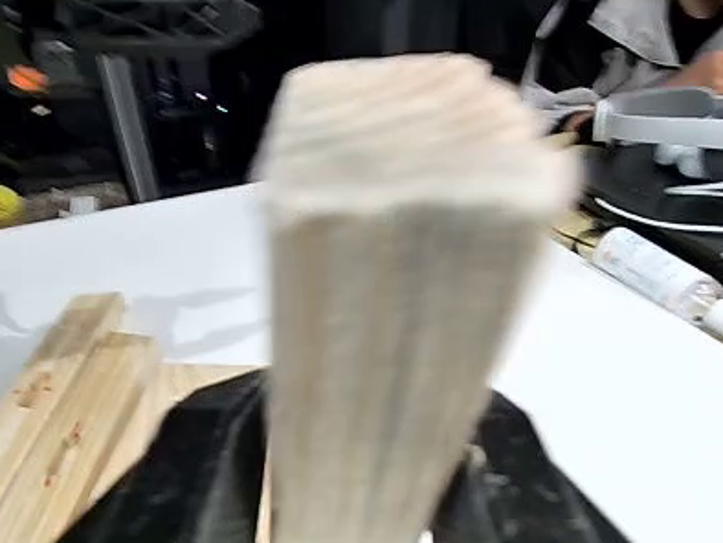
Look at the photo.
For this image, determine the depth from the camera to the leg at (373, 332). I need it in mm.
59mm

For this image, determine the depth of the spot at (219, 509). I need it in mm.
60mm

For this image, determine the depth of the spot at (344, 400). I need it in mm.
63mm

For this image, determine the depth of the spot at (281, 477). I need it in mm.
70mm

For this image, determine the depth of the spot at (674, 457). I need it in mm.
319mm

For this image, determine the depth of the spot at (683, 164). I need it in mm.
617mm

